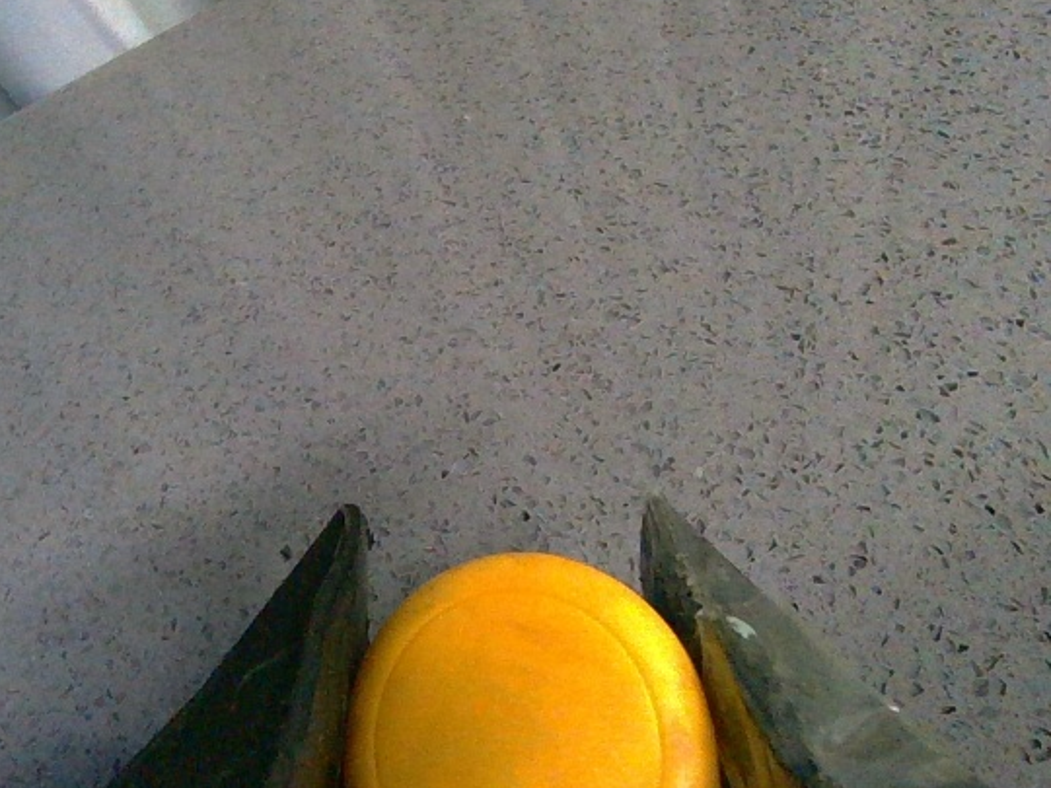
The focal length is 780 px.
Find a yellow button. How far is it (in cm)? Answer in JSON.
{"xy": [526, 691], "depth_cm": 7.3}
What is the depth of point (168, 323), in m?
0.255
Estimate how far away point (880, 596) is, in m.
0.144
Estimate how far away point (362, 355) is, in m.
0.218
